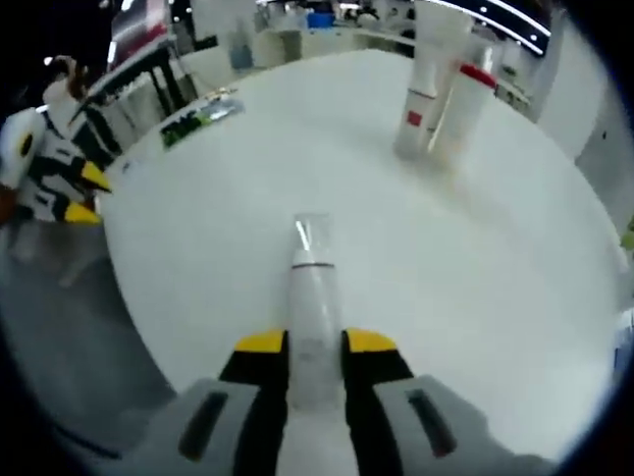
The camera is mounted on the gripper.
Is the camera closer to the spot at column 253, row 261 than to the spot at column 214, row 74? Yes or no?
yes
I'd like the distance from the camera to the spot at column 176, row 281.
approximately 14.7 cm
camera to the spot at column 164, row 107 distance pls
approximately 99.7 cm
Say how much deeper the spot at column 485, row 179 sits than the spot at column 253, row 297.
approximately 6.2 cm
Please report the distance between the lens and the spot at column 383, row 126.
approximately 25.3 cm
Between the spot at column 214, row 74 and the spot at column 176, row 281, how far is it?
approximately 203.7 cm
